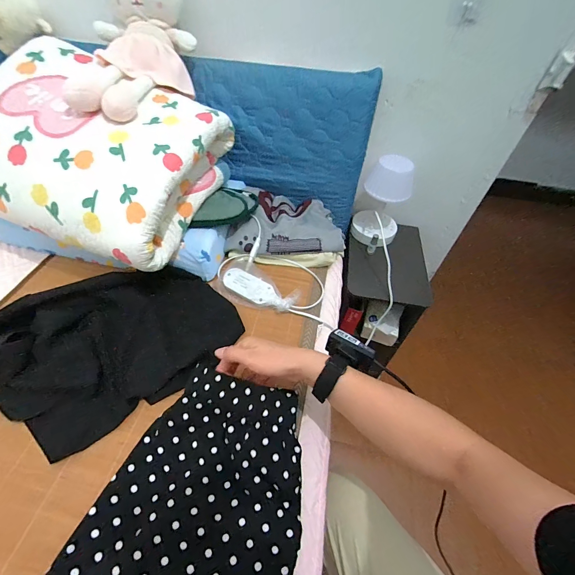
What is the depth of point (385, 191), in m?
0.703
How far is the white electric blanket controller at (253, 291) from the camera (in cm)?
60.6
